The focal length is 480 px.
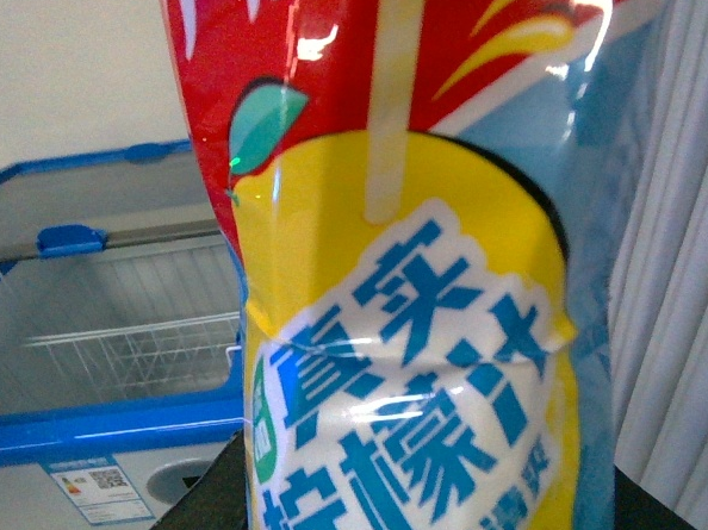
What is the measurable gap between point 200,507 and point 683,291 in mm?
458

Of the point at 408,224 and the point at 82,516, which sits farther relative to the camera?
the point at 82,516

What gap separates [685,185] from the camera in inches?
15.10

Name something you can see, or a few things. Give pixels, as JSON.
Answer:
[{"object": "red-and-yellow pack", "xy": [403, 376]}]

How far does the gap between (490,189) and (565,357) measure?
0.03 m

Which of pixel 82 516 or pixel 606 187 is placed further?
pixel 82 516

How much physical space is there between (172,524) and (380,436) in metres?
0.03

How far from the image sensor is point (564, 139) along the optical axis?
0.06 meters

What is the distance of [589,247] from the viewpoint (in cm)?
6.2

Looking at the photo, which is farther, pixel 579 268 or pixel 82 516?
pixel 82 516

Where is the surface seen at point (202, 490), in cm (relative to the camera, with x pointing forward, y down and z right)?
(6.4, 3.1, -2.1)

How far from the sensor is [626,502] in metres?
0.06

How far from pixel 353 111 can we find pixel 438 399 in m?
0.04

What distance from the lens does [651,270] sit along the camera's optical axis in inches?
17.12

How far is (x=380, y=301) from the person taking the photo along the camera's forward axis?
0.06 metres

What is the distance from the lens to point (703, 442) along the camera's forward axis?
16.16 inches

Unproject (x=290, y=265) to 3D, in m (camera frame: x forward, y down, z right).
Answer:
(0.060, 0.000, -0.008)

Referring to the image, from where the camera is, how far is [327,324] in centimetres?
6.0
